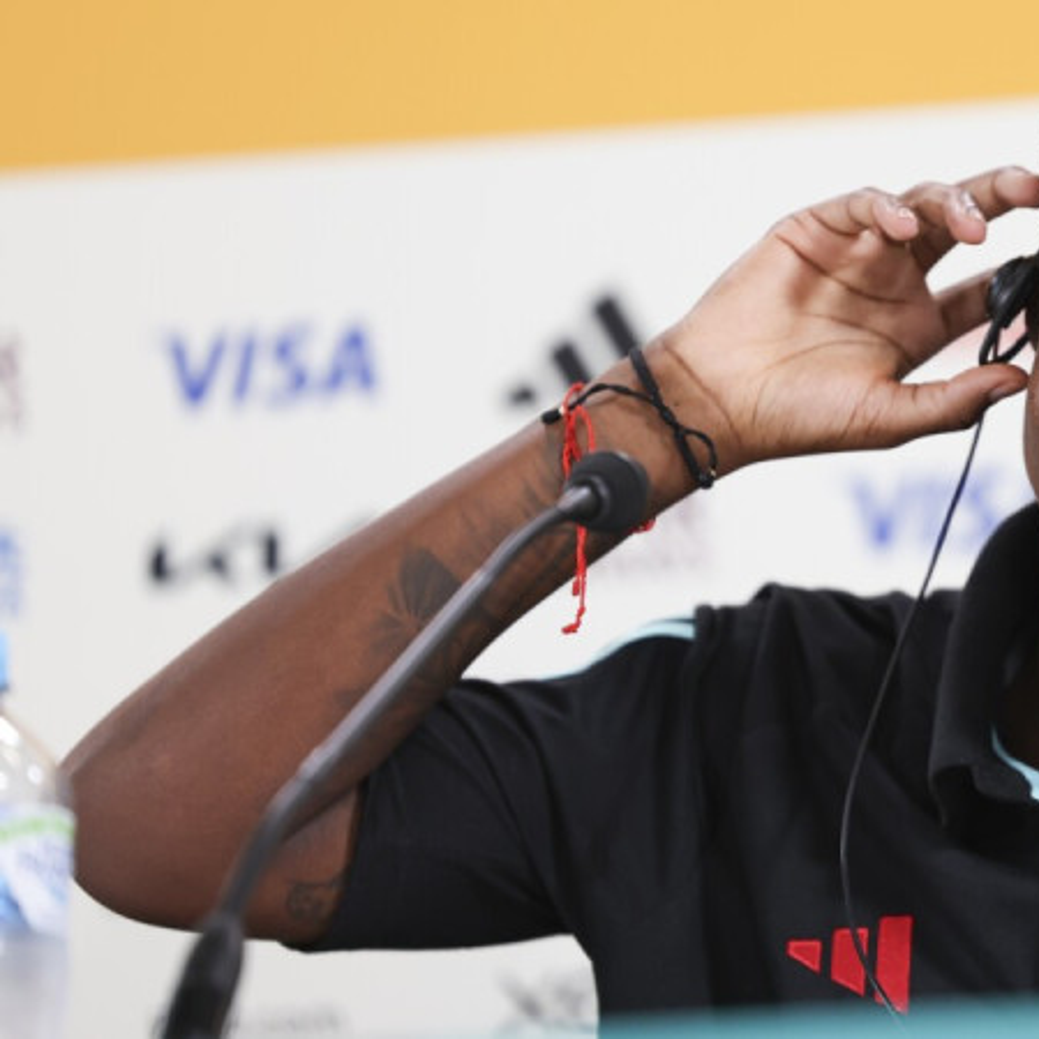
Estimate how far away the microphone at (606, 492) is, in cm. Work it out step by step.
Edges: (609, 451), (609, 535)
Physical size across the view ≈ 2.5 cm
Apparent size = 535 − 451 = 84 px
Focal length ≈ 6730 px
Depth = focal length × physical size ÷ apparent size = 6730 × 2.5 ÷ 84 = 200.3 cm
